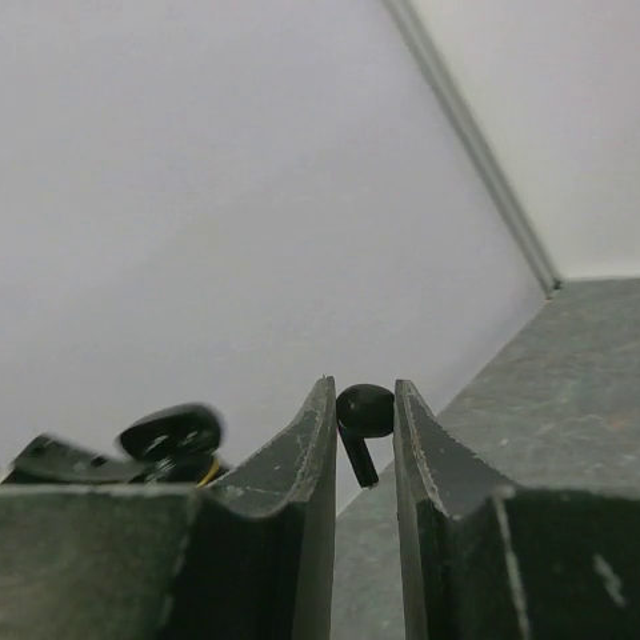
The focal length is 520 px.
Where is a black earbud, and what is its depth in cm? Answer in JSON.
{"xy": [366, 406], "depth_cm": 14.9}
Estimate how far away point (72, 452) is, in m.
0.26
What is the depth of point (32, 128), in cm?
57.8
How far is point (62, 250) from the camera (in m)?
0.59
